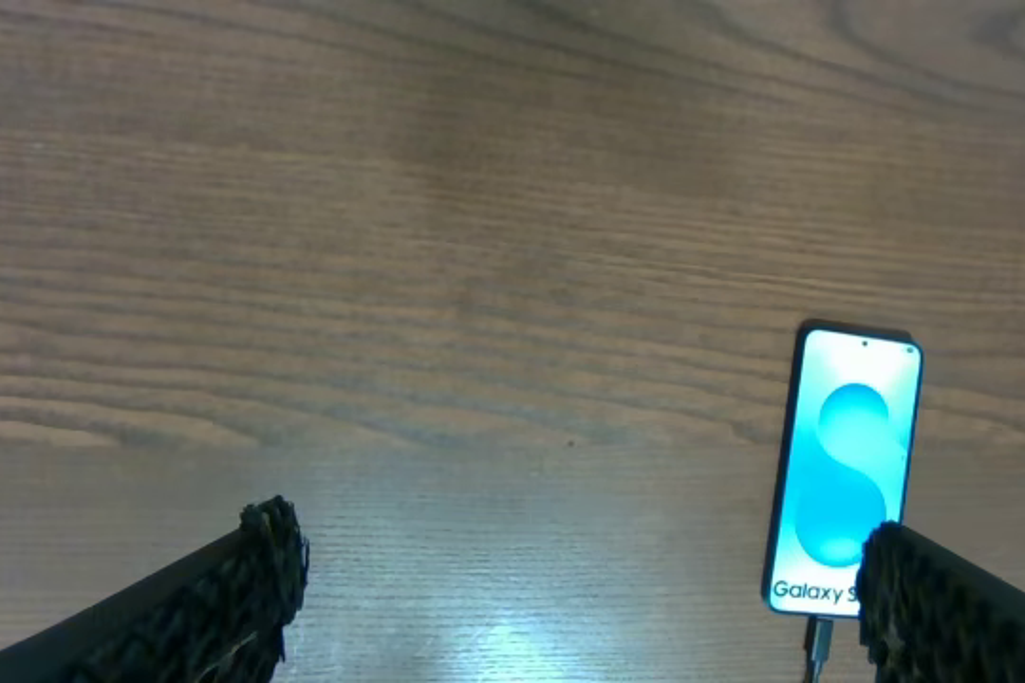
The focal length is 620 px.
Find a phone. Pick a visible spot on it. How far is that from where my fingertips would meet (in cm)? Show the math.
Where the fingertips would meet: at (575, 560), depth ≈ 9.5 cm
Phone: at (857, 363), depth ≈ 34.2 cm
Forward = object depth - fingertip depth = 34.2 - 9.5 = 24.7 cm
Right of the fingertips ≈ 15.4 cm
Down from the fingertips ≈ -2.2 cm
Distance = √(forward² + right² + down²) = √(24.7² + 15.4² + (-2.2)²) = 29.2 cm
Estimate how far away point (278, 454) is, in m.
0.296
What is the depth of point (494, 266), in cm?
31.5
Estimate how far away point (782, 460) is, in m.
0.340
